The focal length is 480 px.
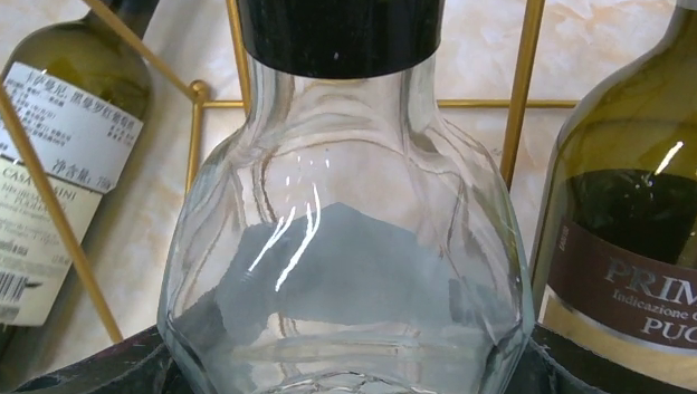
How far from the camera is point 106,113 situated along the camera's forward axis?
0.262m

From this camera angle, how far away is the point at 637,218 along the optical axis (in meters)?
0.120

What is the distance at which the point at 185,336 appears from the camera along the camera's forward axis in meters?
0.092

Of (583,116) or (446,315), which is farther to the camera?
(583,116)

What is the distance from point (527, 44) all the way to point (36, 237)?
0.808 ft

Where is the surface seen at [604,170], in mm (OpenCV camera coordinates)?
(70, -7, 129)

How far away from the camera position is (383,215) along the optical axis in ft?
0.250

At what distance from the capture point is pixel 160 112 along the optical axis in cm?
32.0

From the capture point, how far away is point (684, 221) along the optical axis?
0.376ft

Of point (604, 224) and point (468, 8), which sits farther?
point (468, 8)

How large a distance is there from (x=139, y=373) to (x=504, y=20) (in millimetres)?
294

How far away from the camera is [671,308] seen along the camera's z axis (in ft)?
0.392

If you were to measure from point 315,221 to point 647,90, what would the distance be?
10.4cm

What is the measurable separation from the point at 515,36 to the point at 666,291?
0.220 m

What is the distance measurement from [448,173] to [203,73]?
27.5 centimetres

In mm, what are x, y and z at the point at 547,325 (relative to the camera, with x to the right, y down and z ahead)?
(65, 42, 153)

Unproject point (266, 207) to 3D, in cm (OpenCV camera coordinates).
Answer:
(-1.3, 0.2, 8.0)

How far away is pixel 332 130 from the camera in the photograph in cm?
7.5

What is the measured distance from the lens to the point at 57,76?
0.252m

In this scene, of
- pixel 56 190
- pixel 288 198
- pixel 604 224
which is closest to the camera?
pixel 288 198

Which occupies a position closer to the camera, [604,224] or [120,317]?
[604,224]

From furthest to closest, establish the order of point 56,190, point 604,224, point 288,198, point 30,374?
point 30,374
point 56,190
point 604,224
point 288,198
